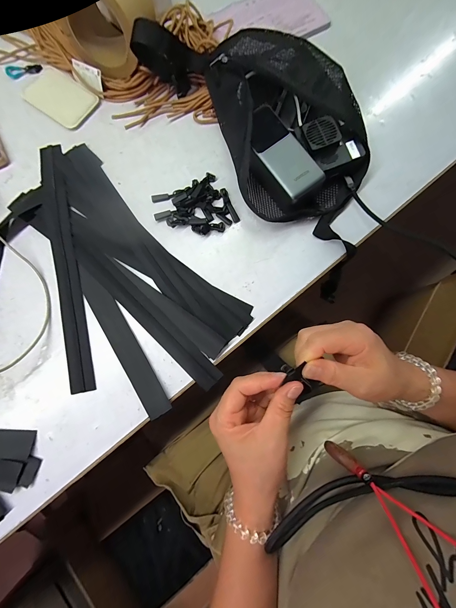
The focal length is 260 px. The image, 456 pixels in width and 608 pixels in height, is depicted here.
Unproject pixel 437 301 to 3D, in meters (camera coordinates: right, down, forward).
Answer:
(0.648, -0.009, 0.796)

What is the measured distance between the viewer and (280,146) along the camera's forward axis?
0.328m

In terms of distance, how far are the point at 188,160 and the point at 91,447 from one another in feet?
1.325

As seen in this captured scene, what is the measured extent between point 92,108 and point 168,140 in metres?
0.125

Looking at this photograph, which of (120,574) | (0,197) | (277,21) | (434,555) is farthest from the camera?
(120,574)

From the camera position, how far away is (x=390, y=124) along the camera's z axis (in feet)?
1.333

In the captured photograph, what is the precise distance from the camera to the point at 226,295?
34.5 centimetres

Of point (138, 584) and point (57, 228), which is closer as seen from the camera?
point (57, 228)

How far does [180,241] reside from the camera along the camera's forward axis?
0.357 metres

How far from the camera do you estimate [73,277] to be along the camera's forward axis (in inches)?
13.48

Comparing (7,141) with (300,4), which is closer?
(7,141)

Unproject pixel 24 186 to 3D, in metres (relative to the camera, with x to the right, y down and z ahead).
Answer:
(-0.288, -0.166, 0.365)

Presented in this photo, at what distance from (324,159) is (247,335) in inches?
10.12

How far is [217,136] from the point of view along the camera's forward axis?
1.251 feet

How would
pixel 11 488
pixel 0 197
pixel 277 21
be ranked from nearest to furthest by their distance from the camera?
pixel 11 488
pixel 0 197
pixel 277 21

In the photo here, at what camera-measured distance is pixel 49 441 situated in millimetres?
308

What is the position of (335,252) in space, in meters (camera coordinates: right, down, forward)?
(0.147, -0.070, 0.352)

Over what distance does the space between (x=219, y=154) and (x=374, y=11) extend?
1.214 ft

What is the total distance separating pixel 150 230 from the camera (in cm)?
35.6

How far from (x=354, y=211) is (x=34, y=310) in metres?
0.454

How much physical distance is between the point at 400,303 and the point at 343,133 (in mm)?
985

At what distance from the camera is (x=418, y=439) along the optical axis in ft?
0.893
